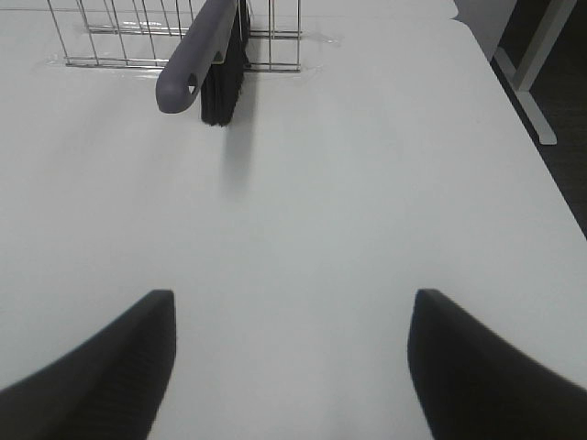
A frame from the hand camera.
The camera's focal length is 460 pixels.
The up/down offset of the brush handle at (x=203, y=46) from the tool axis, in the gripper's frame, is 6 cm up.
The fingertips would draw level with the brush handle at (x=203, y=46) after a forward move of 32 cm.
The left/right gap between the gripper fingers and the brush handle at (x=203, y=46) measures 7 cm to the left.
